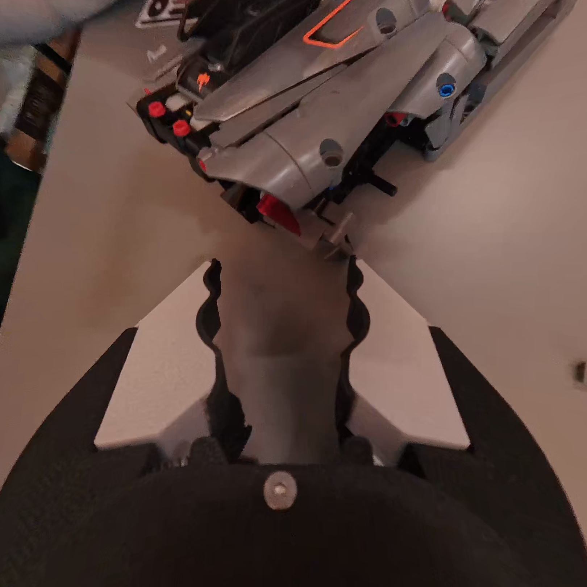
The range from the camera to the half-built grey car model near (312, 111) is 90 mm.
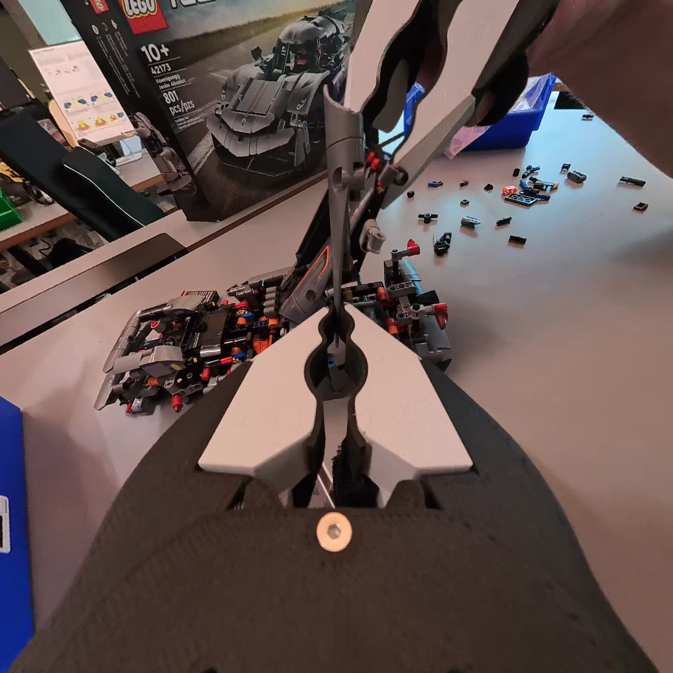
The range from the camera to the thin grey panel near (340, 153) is 103 mm.
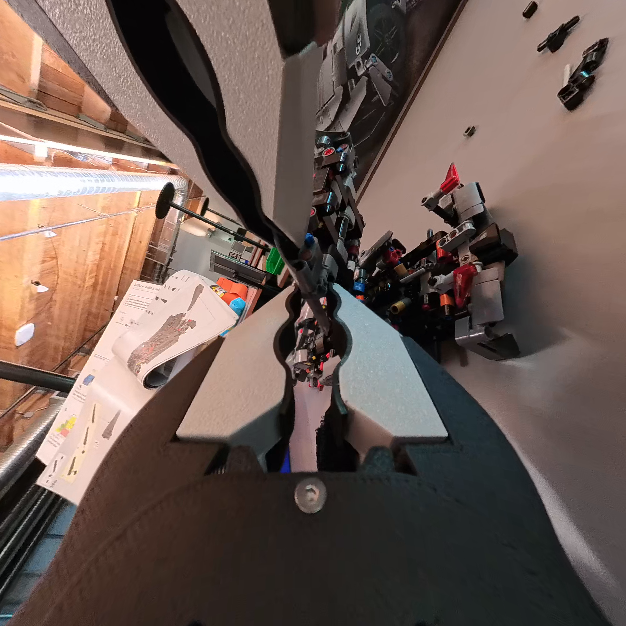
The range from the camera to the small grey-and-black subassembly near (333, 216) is 140 mm.
